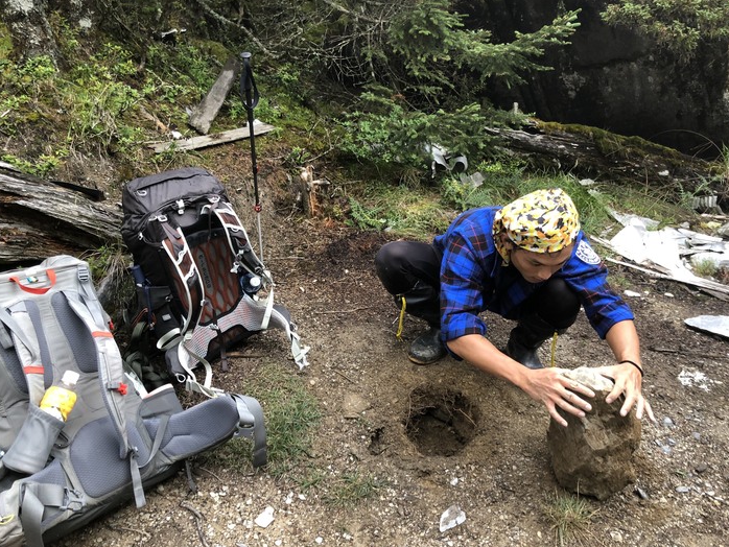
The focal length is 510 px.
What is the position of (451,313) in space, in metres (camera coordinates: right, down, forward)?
(0.40, 0.18, 2.33)

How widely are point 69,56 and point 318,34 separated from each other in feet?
8.96

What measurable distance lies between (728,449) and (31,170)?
470cm

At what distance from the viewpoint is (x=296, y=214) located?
15.9ft

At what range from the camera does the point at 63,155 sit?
3.91m

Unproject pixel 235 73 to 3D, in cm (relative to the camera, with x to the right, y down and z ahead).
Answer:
(-135, -210, 538)

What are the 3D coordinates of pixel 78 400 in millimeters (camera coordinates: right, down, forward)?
(-1377, 612, 2467)

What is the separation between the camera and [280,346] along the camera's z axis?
344cm

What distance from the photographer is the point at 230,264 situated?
3.27 meters

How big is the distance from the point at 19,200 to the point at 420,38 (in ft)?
11.7

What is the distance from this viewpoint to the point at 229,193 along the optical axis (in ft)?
15.0

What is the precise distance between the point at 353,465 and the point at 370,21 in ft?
15.0

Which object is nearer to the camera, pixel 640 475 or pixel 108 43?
pixel 640 475

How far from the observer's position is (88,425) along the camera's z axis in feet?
7.96

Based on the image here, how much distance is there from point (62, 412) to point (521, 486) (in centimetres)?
218

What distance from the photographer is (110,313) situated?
329cm

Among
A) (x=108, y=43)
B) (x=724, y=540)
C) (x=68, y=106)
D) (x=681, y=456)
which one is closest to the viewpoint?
(x=724, y=540)

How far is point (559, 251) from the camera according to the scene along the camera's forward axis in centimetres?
217

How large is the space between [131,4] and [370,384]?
4.77m

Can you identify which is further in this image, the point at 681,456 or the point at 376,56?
the point at 376,56

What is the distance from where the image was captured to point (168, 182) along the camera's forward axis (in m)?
3.07

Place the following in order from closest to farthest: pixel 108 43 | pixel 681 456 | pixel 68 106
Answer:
pixel 681 456
pixel 68 106
pixel 108 43

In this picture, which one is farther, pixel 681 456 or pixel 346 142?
pixel 346 142
